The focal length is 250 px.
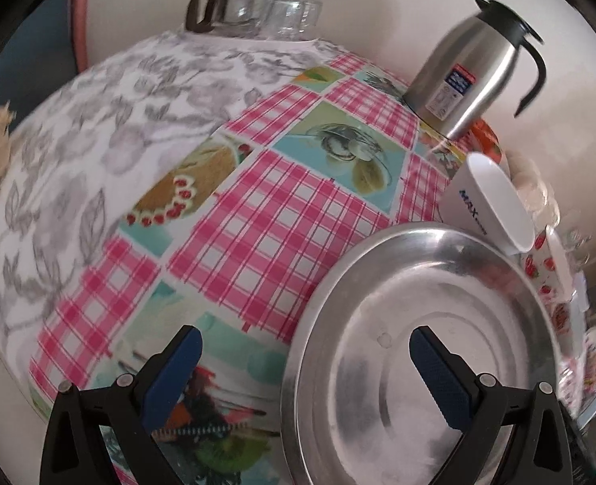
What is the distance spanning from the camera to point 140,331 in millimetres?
111

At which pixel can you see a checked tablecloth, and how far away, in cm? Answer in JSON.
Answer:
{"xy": [265, 222], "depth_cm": 16.4}

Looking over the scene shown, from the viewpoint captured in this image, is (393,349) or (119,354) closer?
(119,354)

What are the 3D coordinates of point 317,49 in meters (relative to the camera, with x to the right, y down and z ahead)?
(0.034, -0.364, 0.356)

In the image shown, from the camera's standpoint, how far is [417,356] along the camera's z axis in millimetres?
95

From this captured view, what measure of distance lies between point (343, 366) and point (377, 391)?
0.093ft

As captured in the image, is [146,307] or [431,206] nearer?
[146,307]

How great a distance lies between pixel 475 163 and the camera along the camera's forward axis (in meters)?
0.198

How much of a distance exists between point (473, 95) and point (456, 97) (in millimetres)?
29

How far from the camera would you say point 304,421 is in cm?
9.1

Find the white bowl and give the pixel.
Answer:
[494, 206]

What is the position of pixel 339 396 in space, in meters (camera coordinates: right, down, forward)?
(0.023, 0.087, 0.118)

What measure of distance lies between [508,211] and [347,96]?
0.243 metres

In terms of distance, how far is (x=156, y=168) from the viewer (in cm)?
16.1

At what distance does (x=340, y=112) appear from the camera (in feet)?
0.827

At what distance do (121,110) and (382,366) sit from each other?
327mm

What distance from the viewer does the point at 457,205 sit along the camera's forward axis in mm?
190

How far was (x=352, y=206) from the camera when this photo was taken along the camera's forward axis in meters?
0.189
